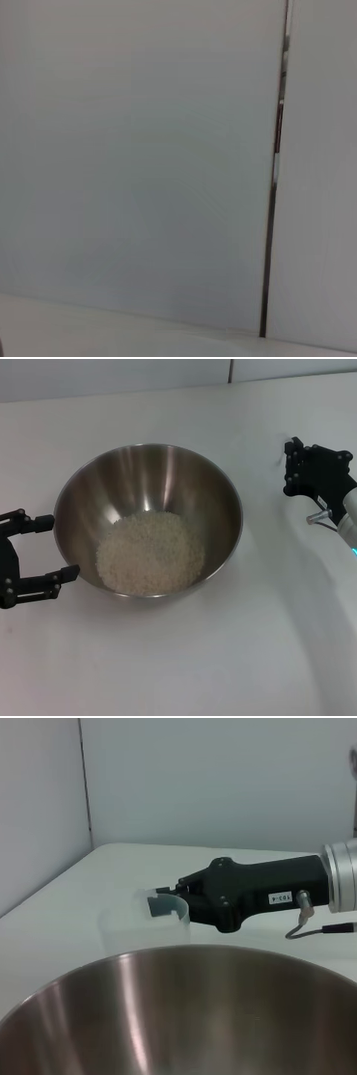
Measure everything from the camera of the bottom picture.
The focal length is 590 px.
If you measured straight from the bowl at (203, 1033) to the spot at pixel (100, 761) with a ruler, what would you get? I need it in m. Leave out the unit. 0.572
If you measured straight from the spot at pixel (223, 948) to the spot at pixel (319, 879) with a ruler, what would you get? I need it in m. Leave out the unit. 0.116
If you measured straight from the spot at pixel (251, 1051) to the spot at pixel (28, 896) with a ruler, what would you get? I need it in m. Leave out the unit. 0.443
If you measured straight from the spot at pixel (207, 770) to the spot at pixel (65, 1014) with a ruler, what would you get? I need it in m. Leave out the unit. 0.569
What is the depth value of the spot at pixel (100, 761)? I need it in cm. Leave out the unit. 87.2
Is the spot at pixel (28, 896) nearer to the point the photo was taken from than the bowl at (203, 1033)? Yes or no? No
